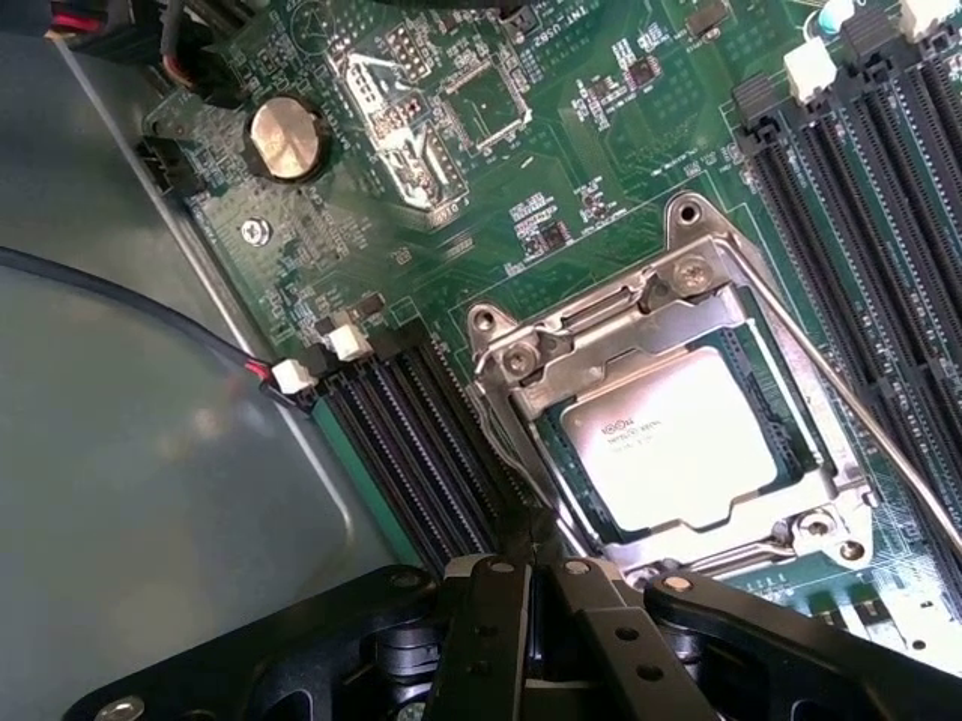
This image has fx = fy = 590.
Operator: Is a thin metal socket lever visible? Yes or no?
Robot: Yes.
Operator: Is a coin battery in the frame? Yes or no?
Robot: Yes.
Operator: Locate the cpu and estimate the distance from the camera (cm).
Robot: (677, 439), 14.5 centimeters
